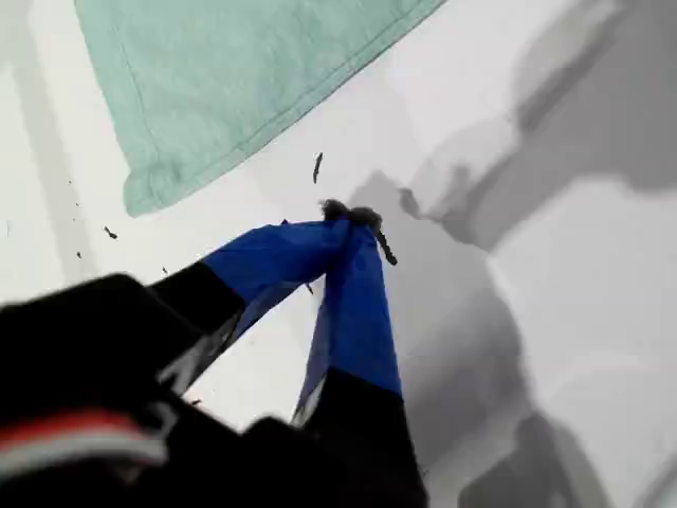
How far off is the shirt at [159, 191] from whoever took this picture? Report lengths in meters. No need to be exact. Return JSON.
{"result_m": 0.25}
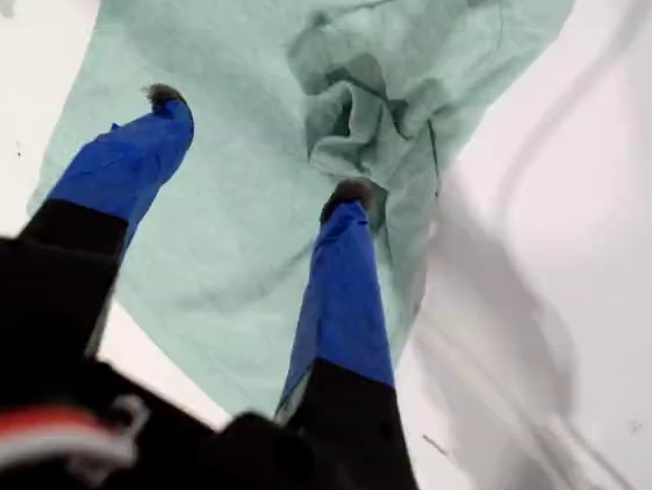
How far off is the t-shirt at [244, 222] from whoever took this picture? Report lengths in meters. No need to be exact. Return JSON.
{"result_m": 0.33}
